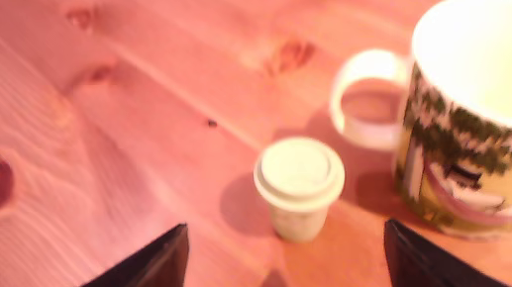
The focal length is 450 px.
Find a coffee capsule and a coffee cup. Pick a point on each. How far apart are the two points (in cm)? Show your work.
Coffee capsule: at (298, 186), depth ≈ 17.5 cm
Coffee cup: at (461, 148), depth ≈ 16.1 cm
Offset across the image ≈ 6.0 cm
Depth offset = 17.5 − 16.1 = 1.4 cm
Straight-line distance = √(offset across the image² + depth offset²) = √(6.0² + 1.4²) = 6.2 cm
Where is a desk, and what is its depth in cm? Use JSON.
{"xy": [145, 45], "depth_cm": 30.5}
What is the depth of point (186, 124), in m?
0.255
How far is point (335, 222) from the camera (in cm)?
21.0
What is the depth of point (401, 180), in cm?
20.9
